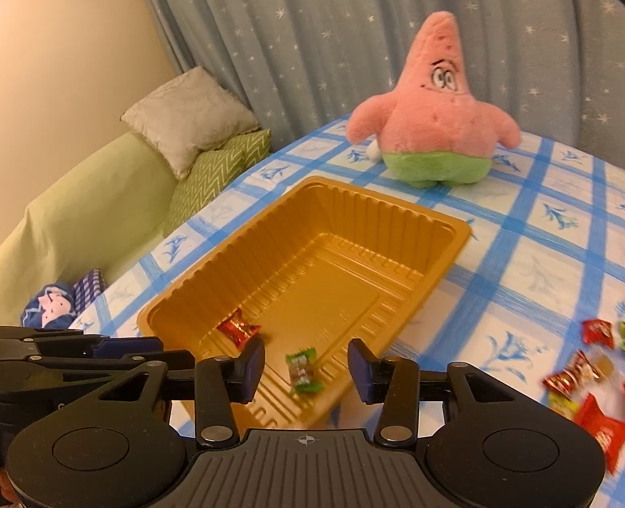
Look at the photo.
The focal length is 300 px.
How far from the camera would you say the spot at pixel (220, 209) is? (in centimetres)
50.9 cm.
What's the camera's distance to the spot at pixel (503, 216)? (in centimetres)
32.5 cm.
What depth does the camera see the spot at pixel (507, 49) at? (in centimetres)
41.7 cm.
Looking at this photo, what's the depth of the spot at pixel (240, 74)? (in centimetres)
102.9 cm.
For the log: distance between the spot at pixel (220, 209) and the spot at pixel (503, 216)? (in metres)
0.436 m.
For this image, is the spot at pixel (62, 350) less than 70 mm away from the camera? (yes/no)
No.
